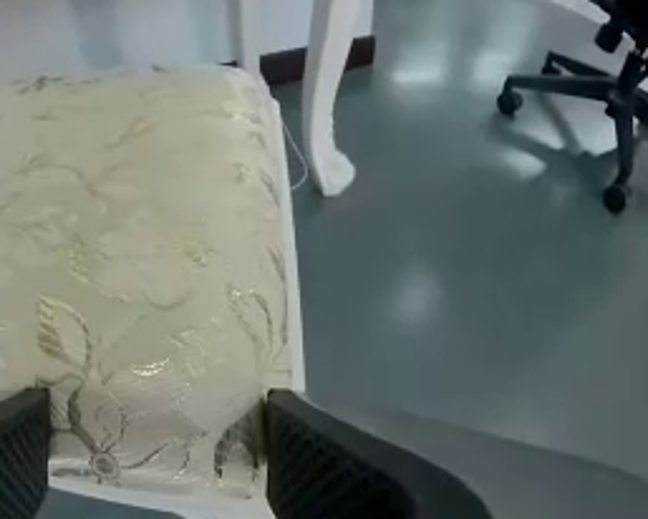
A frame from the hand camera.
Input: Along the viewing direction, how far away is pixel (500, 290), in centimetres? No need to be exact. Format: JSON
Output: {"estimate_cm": 69}
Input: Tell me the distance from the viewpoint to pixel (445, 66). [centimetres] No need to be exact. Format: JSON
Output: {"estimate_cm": 120}
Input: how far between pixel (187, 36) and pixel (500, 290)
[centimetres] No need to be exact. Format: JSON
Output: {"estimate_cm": 86}
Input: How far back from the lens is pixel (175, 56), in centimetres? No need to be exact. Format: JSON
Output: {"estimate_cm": 81}
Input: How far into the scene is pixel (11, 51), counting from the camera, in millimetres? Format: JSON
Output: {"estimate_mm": 555}
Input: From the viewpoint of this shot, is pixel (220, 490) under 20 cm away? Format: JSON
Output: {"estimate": true}
